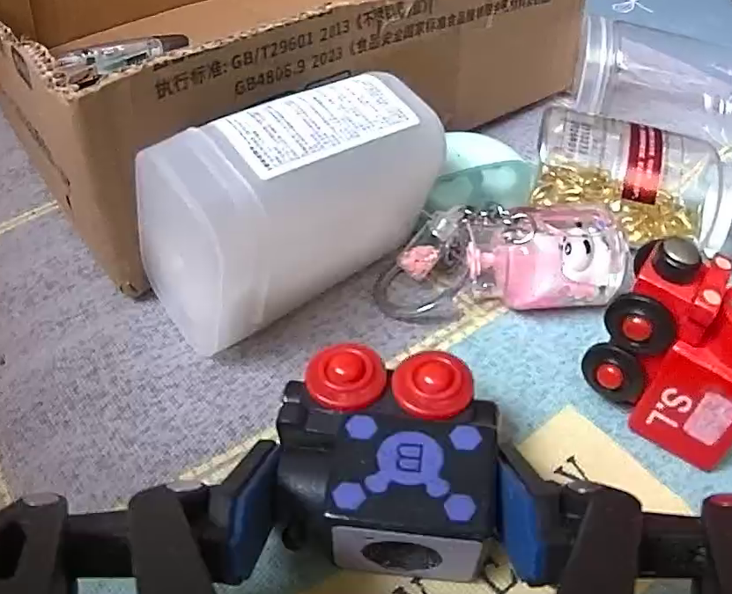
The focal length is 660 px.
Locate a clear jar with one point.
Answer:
(658, 72)

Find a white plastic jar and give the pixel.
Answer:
(291,203)

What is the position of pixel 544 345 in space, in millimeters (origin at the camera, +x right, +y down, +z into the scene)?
(56, 15, 200)

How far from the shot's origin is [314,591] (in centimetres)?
14.2

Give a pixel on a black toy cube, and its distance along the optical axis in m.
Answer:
[395, 476], 0.134 m

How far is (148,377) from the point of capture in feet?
0.620

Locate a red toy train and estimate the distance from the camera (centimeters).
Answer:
[694,363], 14.6 centimeters

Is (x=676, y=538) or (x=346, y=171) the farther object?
(x=346, y=171)

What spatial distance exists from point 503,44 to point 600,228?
4.34 inches

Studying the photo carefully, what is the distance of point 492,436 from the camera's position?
0.140 metres

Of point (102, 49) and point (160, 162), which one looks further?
point (102, 49)

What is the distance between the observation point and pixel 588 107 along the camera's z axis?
295mm

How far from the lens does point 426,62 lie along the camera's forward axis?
241 mm

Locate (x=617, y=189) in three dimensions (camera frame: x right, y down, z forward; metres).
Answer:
(0.085, -0.037, 0.210)

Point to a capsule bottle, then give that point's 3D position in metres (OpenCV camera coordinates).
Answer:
[640, 176], at (0.093, -0.041, 0.206)

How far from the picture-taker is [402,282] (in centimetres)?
22.0

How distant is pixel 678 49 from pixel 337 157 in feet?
0.728

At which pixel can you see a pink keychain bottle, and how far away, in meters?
[536,256], 0.193 meters

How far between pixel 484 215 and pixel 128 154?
0.109m

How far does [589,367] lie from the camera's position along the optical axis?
0.558 feet

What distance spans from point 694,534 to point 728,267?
8.7 cm

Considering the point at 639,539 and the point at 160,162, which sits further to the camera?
the point at 160,162

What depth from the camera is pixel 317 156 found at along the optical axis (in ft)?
0.550
